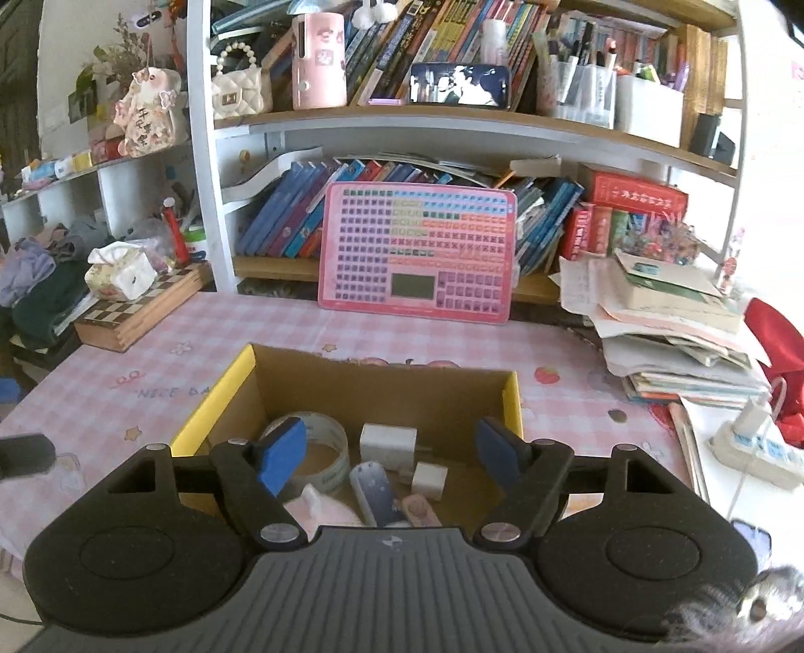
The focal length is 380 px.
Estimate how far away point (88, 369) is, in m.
0.474
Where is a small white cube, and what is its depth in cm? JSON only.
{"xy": [430, 480], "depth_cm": 30.9}
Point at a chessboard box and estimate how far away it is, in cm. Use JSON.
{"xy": [136, 312], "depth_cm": 53.5}
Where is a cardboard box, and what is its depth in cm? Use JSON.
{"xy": [382, 392], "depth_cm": 32.6}
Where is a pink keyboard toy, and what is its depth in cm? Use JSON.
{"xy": [417, 256], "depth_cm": 59.0}
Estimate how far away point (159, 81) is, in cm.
48.1
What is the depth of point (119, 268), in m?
0.537
